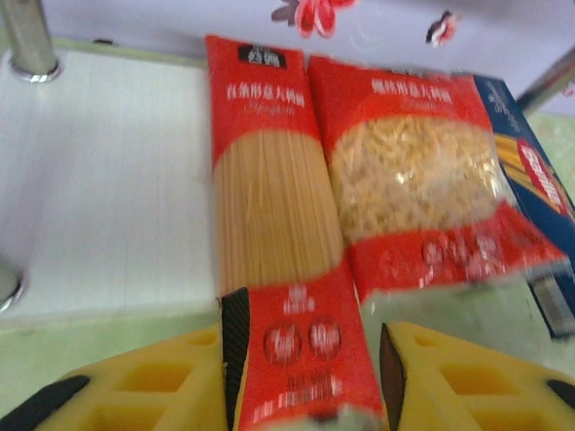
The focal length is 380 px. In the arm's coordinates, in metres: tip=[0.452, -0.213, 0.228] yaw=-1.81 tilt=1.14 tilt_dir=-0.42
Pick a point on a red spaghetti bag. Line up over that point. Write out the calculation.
Red spaghetti bag: at (277, 207)
Where the gripper would land: (220, 391)
Offset right in the picture ≈ 0.017 m
Offset up in the picture ≈ 0.106 m
Picture right, in the arm's axes = (cos(yaw), sin(yaw)) = (cos(-1.81), sin(-1.81)) = (-0.237, -0.972)
Picture up, in the arm's axes = (-sin(yaw), cos(yaw)) = (0.972, -0.237)
Move = offset right × picture right + offset up × picture up = 0.017 × (-0.237, -0.972) + 0.106 × (0.972, -0.237) = (0.099, -0.042) m
New position = tip + move = (0.452, -0.213) + (0.099, -0.042) = (0.551, -0.255) m
Length of the move = √(0.099² + (-0.042)²) = 0.108 m
Already lined up (within 0.02 m)? 0.108 ≥ 0.02, so no
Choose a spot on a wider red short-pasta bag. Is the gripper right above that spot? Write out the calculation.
Wider red short-pasta bag: at (419, 177)
Where the gripper would land: (220, 391)
Offset right in the picture ≈ 0.130 m
Offset up in the picture ≈ 0.157 m
Picture right, in the arm's axes = (cos(yaw), sin(yaw)) = (cos(-1.81), sin(-1.81)) = (-0.237, -0.972)
Picture up, in the arm's axes = (-sin(yaw), cos(yaw)) = (0.972, -0.237)
Move = offset right × picture right + offset up × picture up = 0.130 × (-0.237, -0.972) + 0.157 × (0.972, -0.237) = (0.122, -0.164) m
New position = tip + move = (0.452, -0.213) + (0.122, -0.164) = (0.574, -0.377) m
Length of the move = √(0.122² + (-0.164)²) = 0.204 m
Lined up (within 0.02 m)? 0.204 ≥ 0.02, so no
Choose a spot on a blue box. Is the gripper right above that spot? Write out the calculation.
Blue box: at (545, 197)
Where the gripper would land: (220, 391)
Offset right in the picture ≈ 0.256 m
Offset up in the picture ≈ 0.164 m
Picture right, in the arm's axes = (cos(yaw), sin(yaw)) = (cos(-1.81), sin(-1.81)) = (-0.237, -0.972)
Picture up, in the arm's axes = (-sin(yaw), cos(yaw)) = (0.972, -0.237)
Move = offset right × picture right + offset up × picture up = 0.256 × (-0.237, -0.972) + 0.164 × (0.972, -0.237) = (0.099, -0.288) m
New position = tip + move = (0.452, -0.213) + (0.099, -0.288) = (0.551, -0.501) m
Length of the move = √(0.099² + (-0.288)²) = 0.305 m
Lined up (within 0.02 m)? 0.305 ≥ 0.02, so no
